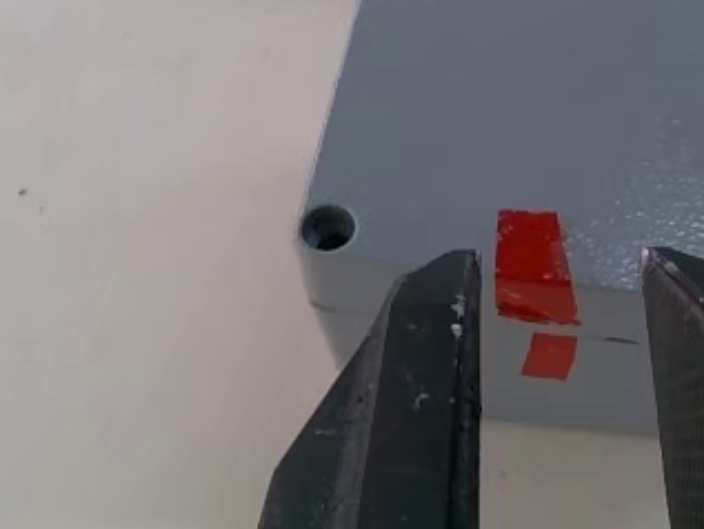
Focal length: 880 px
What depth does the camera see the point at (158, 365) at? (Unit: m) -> Somewhere near 0.186 m.
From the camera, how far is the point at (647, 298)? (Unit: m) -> 0.095 m from the camera.
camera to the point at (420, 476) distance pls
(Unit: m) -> About 0.064 m.
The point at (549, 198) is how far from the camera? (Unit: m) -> I'd say 0.127 m.
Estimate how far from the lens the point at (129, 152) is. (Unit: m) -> 0.213 m.
